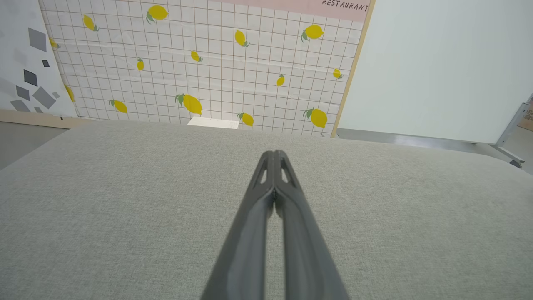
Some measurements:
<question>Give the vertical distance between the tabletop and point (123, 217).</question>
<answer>It's 0 millimeters up.</answer>
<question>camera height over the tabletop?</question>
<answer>The camera is at 208 millimeters.</answer>
